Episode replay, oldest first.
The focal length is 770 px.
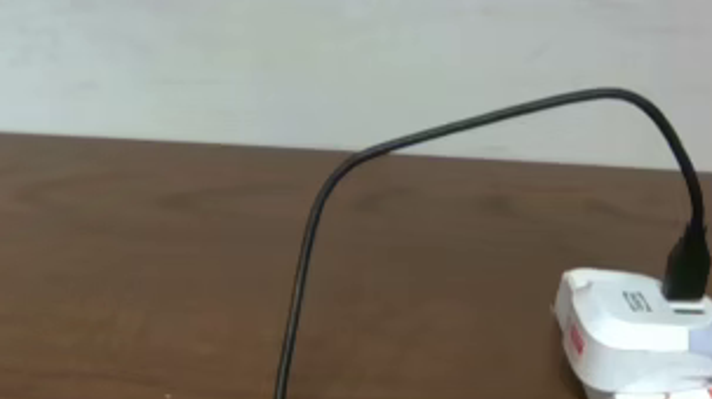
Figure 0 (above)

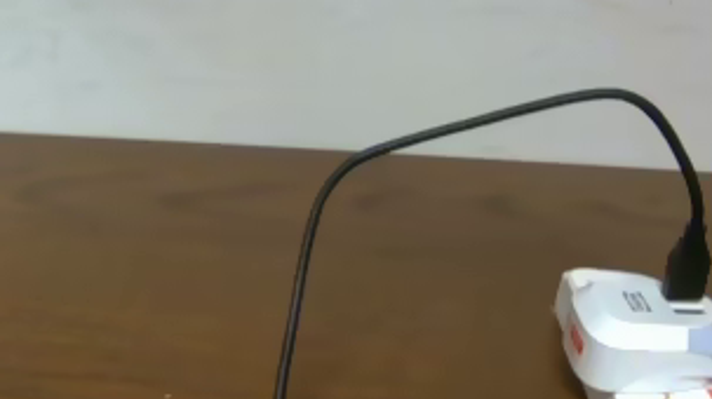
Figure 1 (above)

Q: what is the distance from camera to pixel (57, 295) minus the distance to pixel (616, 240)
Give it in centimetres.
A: -8.7 centimeters.
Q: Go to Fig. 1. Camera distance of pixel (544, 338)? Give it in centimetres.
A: It's 40.2 centimeters away.
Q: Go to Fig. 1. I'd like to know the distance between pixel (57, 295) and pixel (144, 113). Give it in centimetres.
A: I get 24.0 centimeters.
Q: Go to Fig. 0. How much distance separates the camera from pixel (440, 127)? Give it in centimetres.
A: It's roughly 58.9 centimeters from the lens.
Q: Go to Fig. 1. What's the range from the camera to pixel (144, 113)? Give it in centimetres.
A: The camera is 61.9 centimeters from pixel (144, 113).
